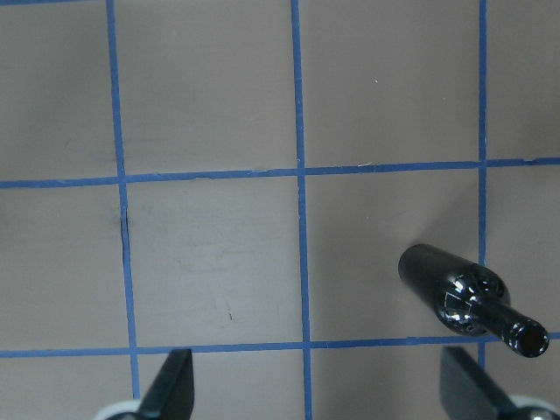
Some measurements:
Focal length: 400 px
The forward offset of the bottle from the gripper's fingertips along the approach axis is twenty-one centimetres.
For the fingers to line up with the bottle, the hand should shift sixteen centimetres to the right.
